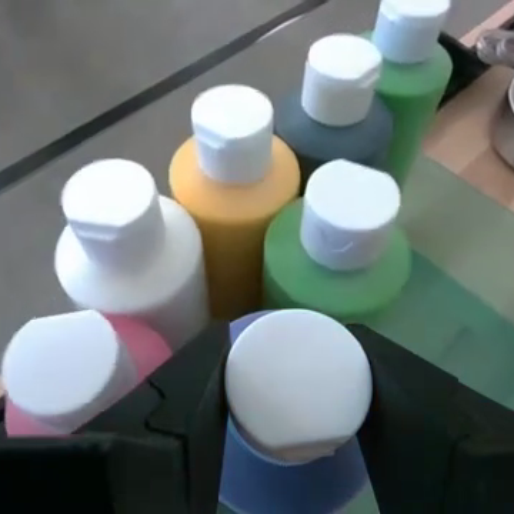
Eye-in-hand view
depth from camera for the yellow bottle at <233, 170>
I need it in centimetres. 16.0 centimetres
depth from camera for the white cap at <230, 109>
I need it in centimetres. 15.4 centimetres
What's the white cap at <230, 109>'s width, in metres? 0.026 metres
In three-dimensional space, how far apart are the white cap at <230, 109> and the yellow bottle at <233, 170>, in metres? 0.020 metres
